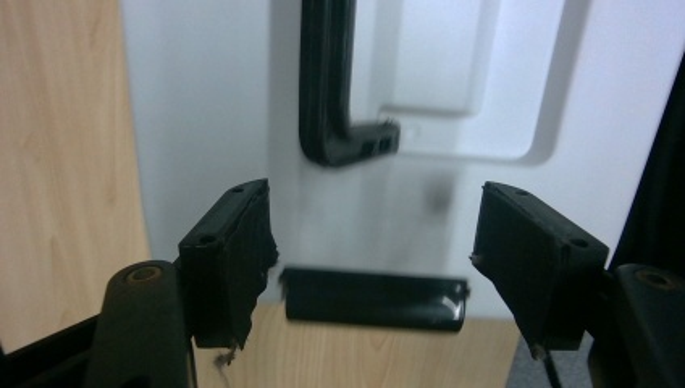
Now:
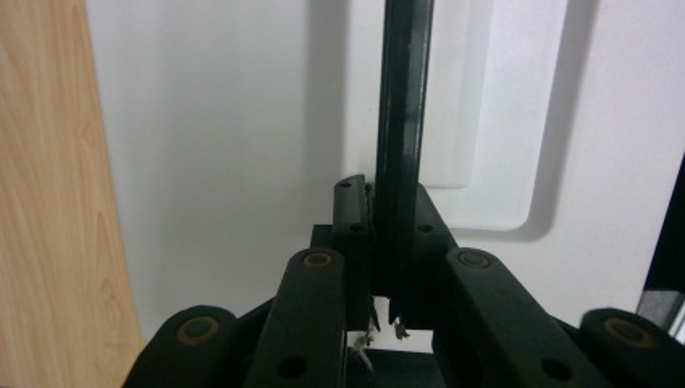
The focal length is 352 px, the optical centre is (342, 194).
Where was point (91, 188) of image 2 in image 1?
[40, 210]
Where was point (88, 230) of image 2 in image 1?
[40, 258]
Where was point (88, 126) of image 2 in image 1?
[30, 139]
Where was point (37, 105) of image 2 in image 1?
out of view
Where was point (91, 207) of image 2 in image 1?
[41, 232]
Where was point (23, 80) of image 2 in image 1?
out of view
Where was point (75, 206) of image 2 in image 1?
[22, 231]
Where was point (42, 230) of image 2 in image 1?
out of view
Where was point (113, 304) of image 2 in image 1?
hidden
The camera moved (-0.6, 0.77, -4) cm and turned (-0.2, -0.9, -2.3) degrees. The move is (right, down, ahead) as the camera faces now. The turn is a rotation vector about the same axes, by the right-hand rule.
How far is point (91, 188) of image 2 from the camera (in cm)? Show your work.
Same point in image 1: (40, 210)
Lens distortion: small
Without the rotation = (40, 210) rotated by (0.2, 0.9, 2.3) degrees = (49, 197)
Disparity in x = 49 - 91 = -42 px
Pixels from centre = 49 - 342 = -293 px
Depth = (focal length * move right - pixels from centre * move ahead) / disparity = (352 * (-0.6) - (-293) * (-4)) / (-42) = (-211.2 - 1172) / (-42) = -1383.2 / (-42) = 32.9 cm
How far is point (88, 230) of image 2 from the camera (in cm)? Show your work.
Same point in image 1: (40, 258)
Lens distortion: small
Without the rotation = (40, 258) rotated by (0.2, 0.9, 2.3) degrees = (47, 244)
Disparity in x = 47 - 88 = -41 px
Pixels from centre = 47 - 342 = -295 px
Depth = (focal length * move right - pixels from centre * move ahead) / disparity = (352 * (-0.6) - (-295) * (-4)) / (-41) = (-211.2 - 1180) / (-41) = -1391.2 / (-41) = 33.9 cm
